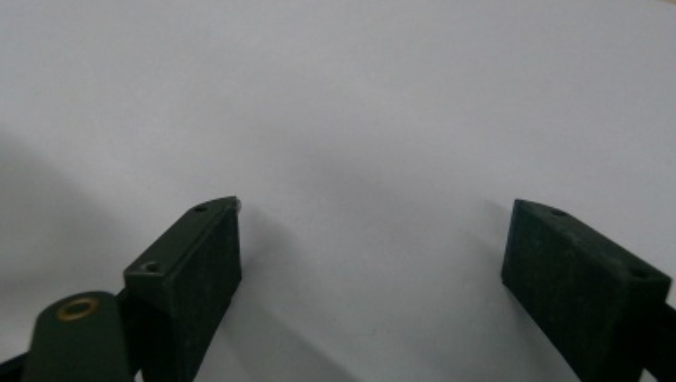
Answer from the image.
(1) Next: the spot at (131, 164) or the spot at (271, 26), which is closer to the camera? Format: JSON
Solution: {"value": "spot at (131, 164)"}
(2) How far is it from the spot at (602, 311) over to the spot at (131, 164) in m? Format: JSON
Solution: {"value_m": 0.128}
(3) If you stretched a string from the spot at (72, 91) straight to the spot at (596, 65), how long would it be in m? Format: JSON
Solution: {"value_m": 0.198}
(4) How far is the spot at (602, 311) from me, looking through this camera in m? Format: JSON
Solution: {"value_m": 0.061}
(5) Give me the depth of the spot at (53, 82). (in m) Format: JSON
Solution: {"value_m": 0.139}
